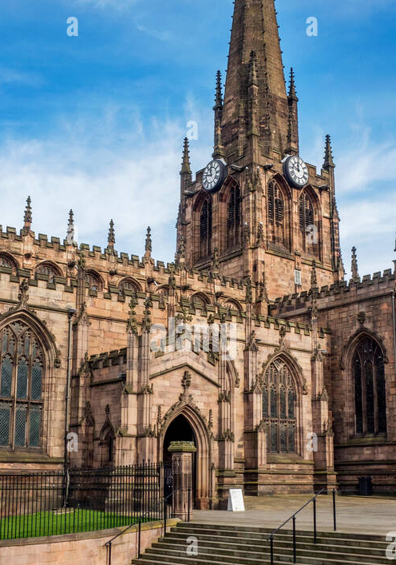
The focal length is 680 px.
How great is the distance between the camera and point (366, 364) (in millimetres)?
36794

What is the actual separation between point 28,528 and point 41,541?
4.27 ft

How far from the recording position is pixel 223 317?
32083 mm

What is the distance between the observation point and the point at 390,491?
109 ft

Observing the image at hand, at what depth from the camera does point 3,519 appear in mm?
19298

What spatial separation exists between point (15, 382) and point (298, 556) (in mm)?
14778

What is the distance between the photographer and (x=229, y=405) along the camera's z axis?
2850cm

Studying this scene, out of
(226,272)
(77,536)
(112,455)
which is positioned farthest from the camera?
(226,272)

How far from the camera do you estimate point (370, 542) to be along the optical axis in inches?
599

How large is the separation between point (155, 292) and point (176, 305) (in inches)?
217

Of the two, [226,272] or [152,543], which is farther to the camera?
[226,272]

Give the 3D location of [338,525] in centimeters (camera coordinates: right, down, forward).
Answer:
(400, 689, 1869)

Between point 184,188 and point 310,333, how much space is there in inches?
828

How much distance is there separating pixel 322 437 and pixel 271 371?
4422mm

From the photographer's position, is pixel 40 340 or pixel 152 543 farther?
pixel 40 340

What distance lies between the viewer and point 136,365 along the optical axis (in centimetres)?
2497

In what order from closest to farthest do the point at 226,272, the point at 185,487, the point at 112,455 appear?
the point at 185,487 → the point at 112,455 → the point at 226,272

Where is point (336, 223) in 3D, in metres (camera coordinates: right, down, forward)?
(10.19, -4.24, 51.26)

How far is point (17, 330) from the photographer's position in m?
27.3

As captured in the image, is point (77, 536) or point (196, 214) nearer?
point (77, 536)

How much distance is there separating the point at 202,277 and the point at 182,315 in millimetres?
12148

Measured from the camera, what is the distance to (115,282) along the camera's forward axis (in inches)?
1546

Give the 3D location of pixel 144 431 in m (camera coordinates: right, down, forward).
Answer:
(-1.94, 5.44, 24.39)
